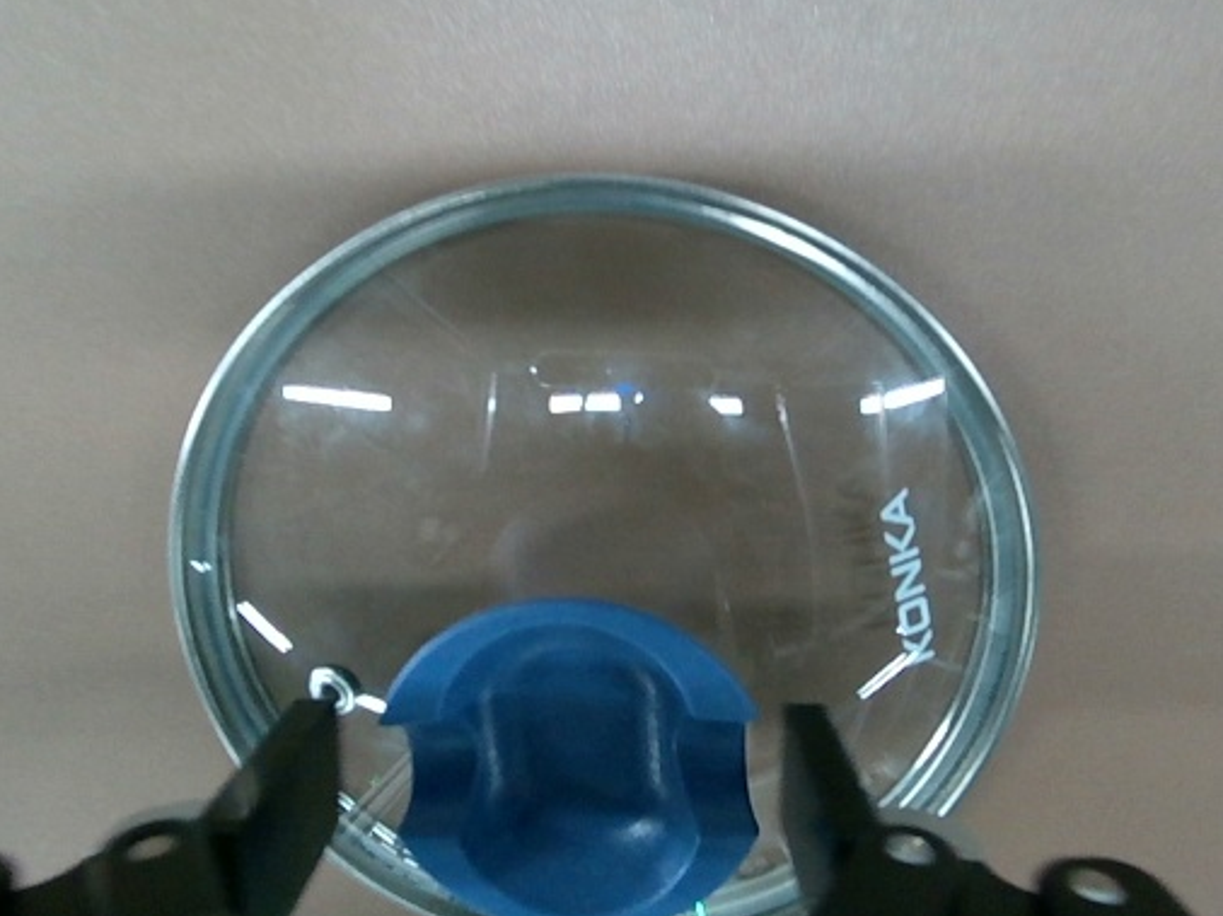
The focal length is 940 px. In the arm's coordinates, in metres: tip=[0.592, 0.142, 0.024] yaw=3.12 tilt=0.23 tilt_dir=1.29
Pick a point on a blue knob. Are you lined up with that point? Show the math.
Blue knob: pixel (564, 774)
Where the gripper would land: (562, 736)
Error right in the picture ≈ 0.003 m
Error up in the picture ≈ 0.004 m
Picture right, in the arm's axes = (cos(yaw), sin(yaw)) = (cos(3.12), sin(3.12)) = (-1.000, 0.022)
Picture up, in the arm's axes = (-sin(yaw), cos(yaw)) = (-0.022, -1.000)
Move = error right × picture right + error up × picture up = 0.003 × (-1.000, 0.022) + 0.004 × (-0.022, -1.000) = (-0.003, -0.004) m
Goal = tip + move = (0.592, 0.142) + (-0.003, -0.004) = (0.589, 0.138) m
Distance to move = √((-0.003)² + (-0.004)²) = 0.005 m
Lined up (within 0.02 m)? 0.005 < 0.02, so yes
